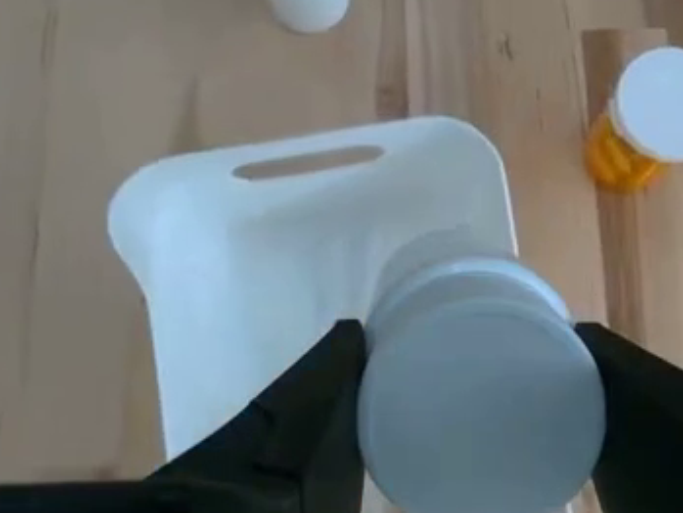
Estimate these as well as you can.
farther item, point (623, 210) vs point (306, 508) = point (623, 210)
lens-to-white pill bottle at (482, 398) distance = 81 mm
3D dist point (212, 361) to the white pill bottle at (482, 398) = 227 mm
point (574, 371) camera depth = 80 mm
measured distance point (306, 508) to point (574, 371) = 39 mm
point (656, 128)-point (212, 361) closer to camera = point (656, 128)
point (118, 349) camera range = 301 mm
